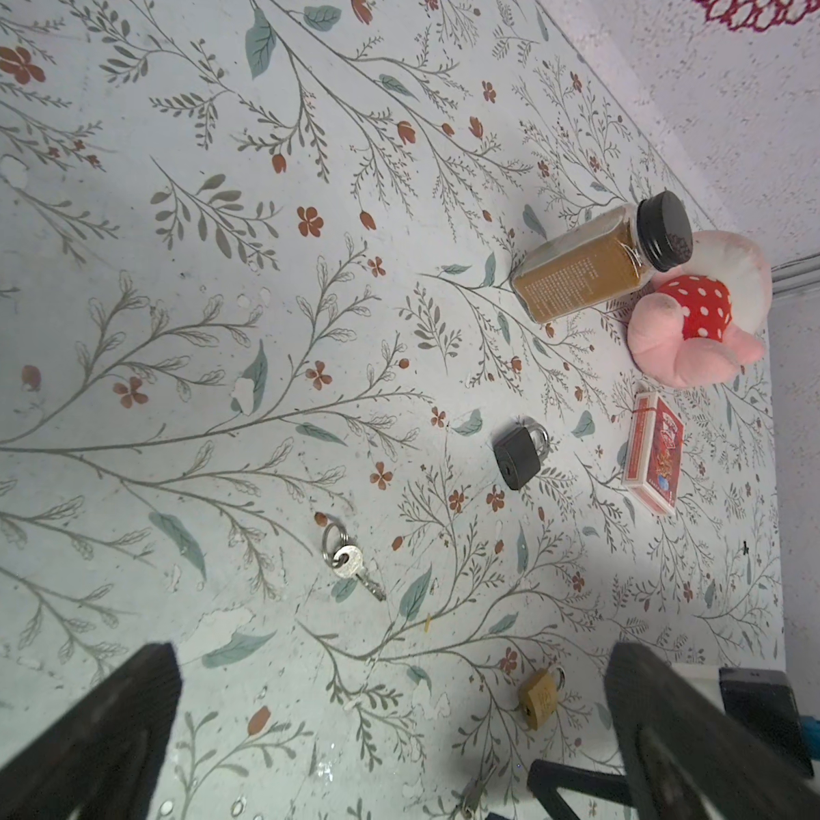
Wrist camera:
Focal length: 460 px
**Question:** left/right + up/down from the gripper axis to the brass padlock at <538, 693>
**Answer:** 3.7 inches to the right, 7.7 inches down

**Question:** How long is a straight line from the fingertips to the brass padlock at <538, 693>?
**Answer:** 9.8 inches

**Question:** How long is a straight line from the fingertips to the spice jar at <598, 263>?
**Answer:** 10.8 inches

